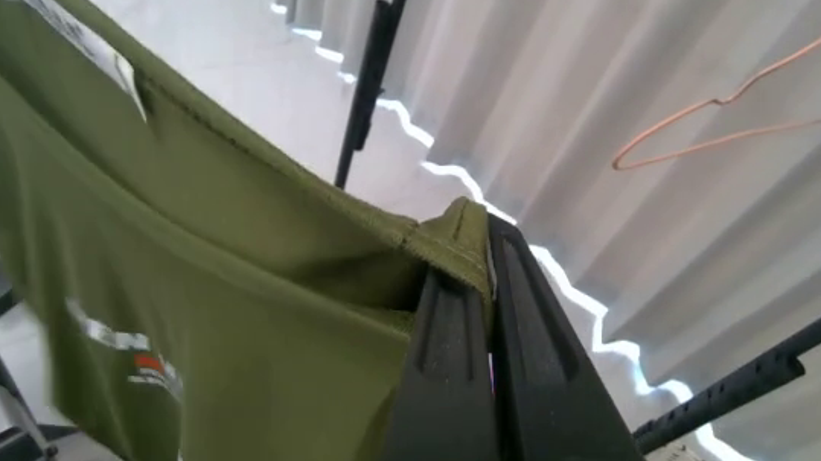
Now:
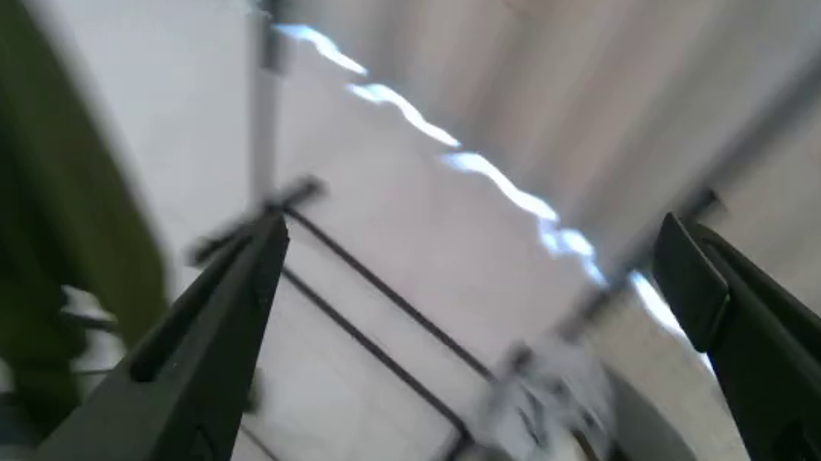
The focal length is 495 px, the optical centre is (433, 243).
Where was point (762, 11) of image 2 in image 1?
out of view
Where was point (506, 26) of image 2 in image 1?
[584, 130]
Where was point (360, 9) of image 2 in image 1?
[444, 94]
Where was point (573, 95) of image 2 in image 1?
[644, 204]
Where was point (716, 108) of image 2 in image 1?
[797, 242]
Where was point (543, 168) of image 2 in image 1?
[604, 270]
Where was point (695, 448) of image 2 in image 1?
out of view
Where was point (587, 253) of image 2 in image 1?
[640, 364]
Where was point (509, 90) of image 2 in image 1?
[579, 189]
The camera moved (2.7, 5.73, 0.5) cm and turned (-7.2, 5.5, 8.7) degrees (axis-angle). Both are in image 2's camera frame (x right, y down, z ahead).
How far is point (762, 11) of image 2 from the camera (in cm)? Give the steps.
Same point in image 1: out of view, so can't triangulate
Depth ≈ 97.7 cm
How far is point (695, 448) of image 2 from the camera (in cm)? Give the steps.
Same point in image 1: out of view, so can't triangulate
Depth ≈ 83.3 cm
